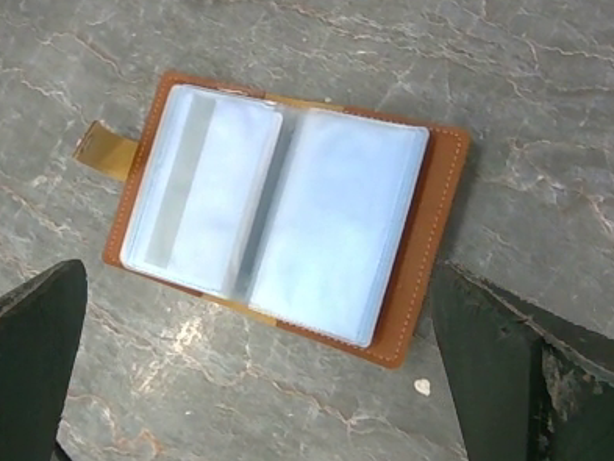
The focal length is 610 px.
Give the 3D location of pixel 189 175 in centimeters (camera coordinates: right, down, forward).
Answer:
(-5.7, -2.6, 29.2)

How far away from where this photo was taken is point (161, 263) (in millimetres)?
289

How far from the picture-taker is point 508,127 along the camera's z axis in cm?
27.0

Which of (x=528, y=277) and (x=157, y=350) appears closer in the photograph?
(x=528, y=277)

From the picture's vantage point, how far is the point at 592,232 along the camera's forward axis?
258 mm

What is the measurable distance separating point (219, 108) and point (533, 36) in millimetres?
146

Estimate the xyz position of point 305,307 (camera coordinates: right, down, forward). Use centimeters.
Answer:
(-0.1, 3.3, 26.5)

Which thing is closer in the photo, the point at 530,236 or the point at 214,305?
the point at 530,236

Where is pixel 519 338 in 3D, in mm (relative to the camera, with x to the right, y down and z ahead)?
(34, 17, 103)

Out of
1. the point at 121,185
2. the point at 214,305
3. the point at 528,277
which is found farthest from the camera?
the point at 121,185

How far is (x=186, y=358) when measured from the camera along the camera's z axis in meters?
0.294

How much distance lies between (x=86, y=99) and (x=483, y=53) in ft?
0.675

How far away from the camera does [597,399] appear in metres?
0.081

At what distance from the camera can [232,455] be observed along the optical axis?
28.4 centimetres

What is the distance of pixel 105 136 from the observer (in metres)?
0.296

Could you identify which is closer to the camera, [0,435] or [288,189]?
[0,435]

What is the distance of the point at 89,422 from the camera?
303 mm

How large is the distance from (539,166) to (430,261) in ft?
0.207

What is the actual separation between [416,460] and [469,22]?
19.3cm

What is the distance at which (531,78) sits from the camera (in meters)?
0.270

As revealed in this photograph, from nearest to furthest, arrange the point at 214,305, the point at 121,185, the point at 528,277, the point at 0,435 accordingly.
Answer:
the point at 0,435 < the point at 528,277 < the point at 214,305 < the point at 121,185

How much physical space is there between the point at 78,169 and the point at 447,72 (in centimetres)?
19.5

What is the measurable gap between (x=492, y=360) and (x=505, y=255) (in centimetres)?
15.8
